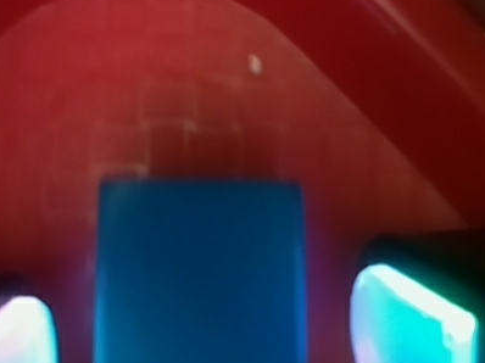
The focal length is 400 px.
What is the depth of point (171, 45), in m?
0.072
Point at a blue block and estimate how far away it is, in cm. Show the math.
Position in the image: (201, 301)
Opposite edges: (96, 300), (305, 300)
Span in pixels = 305 - 96 = 209 px
Real span: about 2.7 cm
Depth = focal length * real span / span in pixels = 400 * 2.7 / 209 = 5.2 cm
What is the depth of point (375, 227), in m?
0.073
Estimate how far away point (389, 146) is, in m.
0.074
